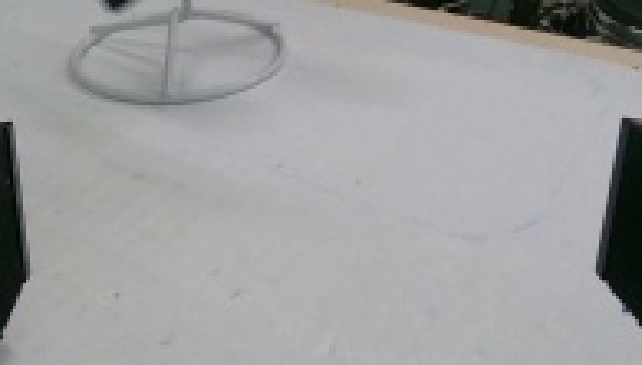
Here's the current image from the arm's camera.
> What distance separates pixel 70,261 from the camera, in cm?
27.8 centimeters.
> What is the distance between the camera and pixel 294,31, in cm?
47.9 centimeters.
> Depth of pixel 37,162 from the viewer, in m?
0.337 meters.
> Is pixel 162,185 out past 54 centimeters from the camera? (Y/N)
N.
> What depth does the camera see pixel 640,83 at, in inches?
16.3 inches.
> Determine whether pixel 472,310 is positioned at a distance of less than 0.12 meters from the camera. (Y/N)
N.
